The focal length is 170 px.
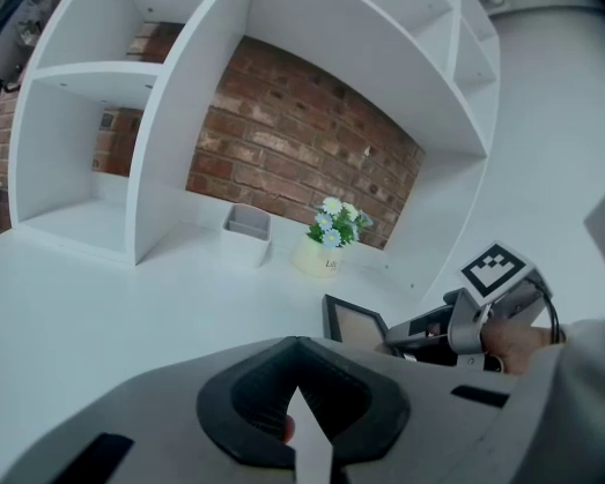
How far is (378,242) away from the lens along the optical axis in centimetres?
72.4

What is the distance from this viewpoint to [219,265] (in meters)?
0.27

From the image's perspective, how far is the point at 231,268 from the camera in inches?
11.04

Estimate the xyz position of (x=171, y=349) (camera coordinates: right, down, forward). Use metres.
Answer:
(-0.116, 0.095, 0.114)

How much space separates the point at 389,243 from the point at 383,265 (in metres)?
0.09

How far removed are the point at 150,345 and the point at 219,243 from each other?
26.4 centimetres

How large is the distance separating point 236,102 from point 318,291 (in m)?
0.52

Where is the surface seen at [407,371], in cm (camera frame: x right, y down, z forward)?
(4.8, 5.7, 6.0)

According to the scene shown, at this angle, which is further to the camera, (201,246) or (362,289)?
(362,289)

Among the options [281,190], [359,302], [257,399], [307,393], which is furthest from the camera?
[281,190]

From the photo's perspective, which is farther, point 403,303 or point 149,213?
point 403,303

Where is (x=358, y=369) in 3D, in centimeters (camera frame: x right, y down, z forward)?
(2.6, 5.7, 6.5)

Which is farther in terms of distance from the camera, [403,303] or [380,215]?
[380,215]

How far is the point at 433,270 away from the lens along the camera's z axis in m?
0.47

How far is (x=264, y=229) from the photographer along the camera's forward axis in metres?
0.39

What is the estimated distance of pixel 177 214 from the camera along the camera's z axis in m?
0.34

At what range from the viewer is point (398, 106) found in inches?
15.66

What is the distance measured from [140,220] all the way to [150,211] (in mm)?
34

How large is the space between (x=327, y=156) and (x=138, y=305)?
0.57 meters

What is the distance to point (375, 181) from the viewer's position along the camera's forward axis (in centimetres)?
60.9

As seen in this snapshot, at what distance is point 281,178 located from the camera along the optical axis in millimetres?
501

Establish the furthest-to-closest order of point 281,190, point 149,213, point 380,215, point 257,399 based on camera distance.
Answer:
point 380,215
point 281,190
point 149,213
point 257,399

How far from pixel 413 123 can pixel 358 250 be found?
450 mm
